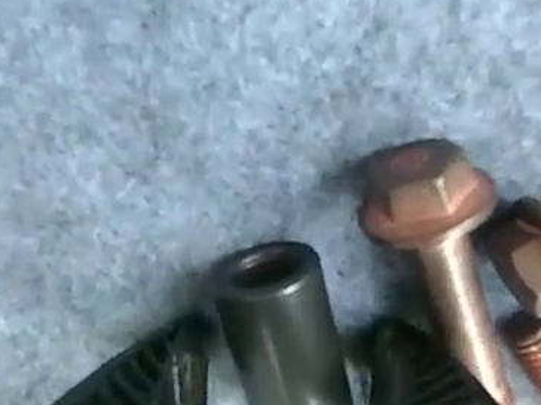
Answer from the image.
Q: What depth does the camera see the dark sleeve near column 283, row 355 at? Use centimeters. No need to be exact. Number only.
A: 12
Q: Tell me the distance between the camera and the point at column 424, row 79. Use centimeters. No need to be exact. Number only.
A: 11
Q: Tell me how far into the scene the point at column 384, row 9 sits, measured from the camera. Use centimeters. No need to be exact. Number only.
A: 11
Q: Quick check: how far is the point at column 213, row 20 from the dark sleeve near column 283, row 355? Use centimeters. No need to be exact. Number only.
A: 6
Q: The point at column 396, row 120 is how far from the point at column 384, row 9? Use centimeters. No need to be exact. Number only.
A: 2
